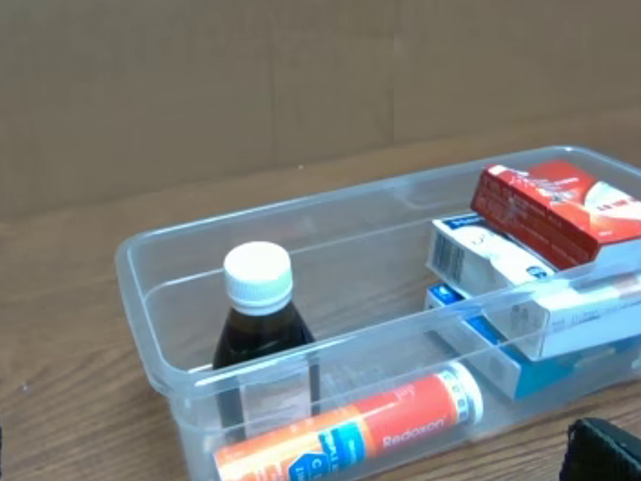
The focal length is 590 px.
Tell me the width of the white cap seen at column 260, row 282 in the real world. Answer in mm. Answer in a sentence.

A gripper closing on the white cap seen at column 260, row 282 needs an opening of about 28 millimetres.

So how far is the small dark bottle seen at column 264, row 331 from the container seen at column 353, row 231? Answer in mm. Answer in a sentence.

distance from the small dark bottle seen at column 264, row 331 to the container seen at column 353, row 231 is roughly 126 millimetres

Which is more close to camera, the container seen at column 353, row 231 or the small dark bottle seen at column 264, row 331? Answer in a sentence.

Of the container seen at column 353, row 231 and the small dark bottle seen at column 264, row 331, the one in front from the camera's view is the small dark bottle.

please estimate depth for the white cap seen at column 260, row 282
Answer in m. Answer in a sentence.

Relative to the camera, the white cap seen at column 260, row 282 sits at a depth of 0.25 metres.

